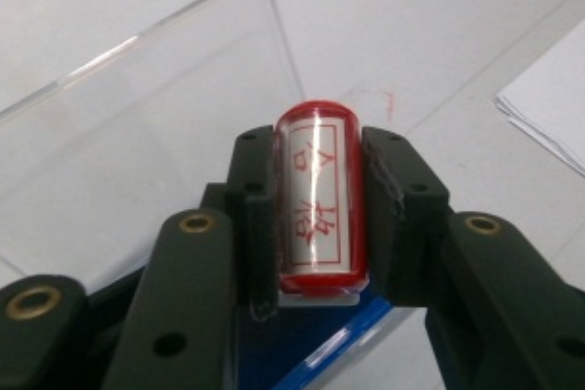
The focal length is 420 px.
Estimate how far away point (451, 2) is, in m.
0.266
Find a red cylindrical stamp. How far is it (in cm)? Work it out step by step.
Position in the image: (318, 150)
Opposite edges: (314, 102), (324, 296)
Size in pixels = √((324 − 314)² + (296 − 102)²) = 194 px
Real size ≈ 4.9 cm
Depth = focal length × real size ÷ size in pixels = 420 × 4.9 ÷ 194 = 10.6 cm
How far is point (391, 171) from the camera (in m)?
0.091
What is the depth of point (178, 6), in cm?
27.9
